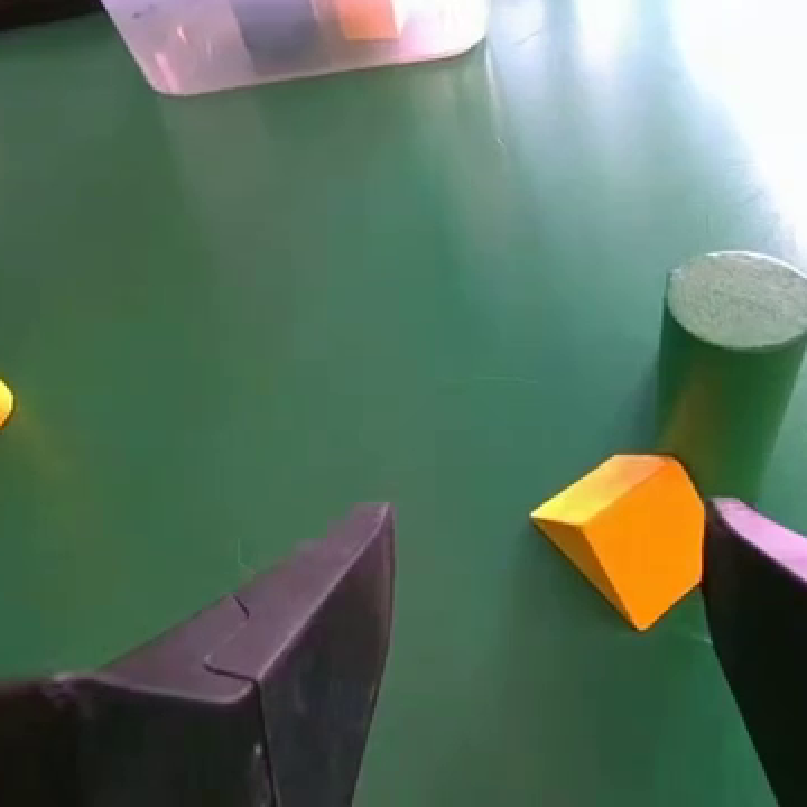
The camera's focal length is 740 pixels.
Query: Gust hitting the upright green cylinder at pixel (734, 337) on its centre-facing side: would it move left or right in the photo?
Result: Right
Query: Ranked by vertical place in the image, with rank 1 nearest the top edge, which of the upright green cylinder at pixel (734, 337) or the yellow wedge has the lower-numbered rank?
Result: The upright green cylinder
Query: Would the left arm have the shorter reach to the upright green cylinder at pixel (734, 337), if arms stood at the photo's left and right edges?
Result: No
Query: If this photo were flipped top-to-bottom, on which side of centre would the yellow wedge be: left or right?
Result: Right
